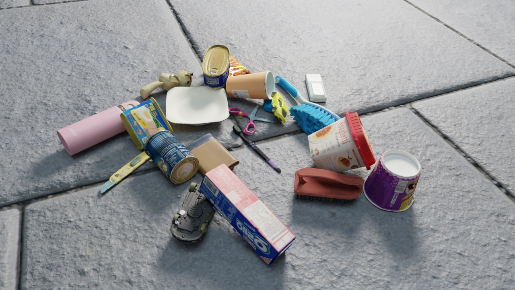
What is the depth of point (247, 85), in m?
0.985
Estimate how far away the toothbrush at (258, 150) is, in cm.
90.3
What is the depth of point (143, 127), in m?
0.857
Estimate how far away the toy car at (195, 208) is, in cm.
74.1
